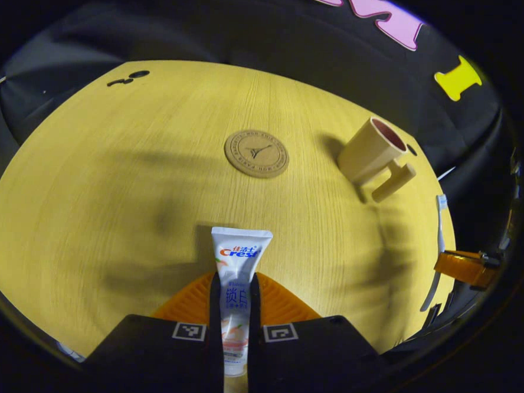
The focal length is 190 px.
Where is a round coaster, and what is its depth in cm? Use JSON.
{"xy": [255, 150], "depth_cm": 25.4}
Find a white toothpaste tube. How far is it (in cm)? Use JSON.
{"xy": [239, 243], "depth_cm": 14.1}
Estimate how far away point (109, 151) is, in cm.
20.8
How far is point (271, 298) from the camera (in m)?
0.102
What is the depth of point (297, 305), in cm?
9.1
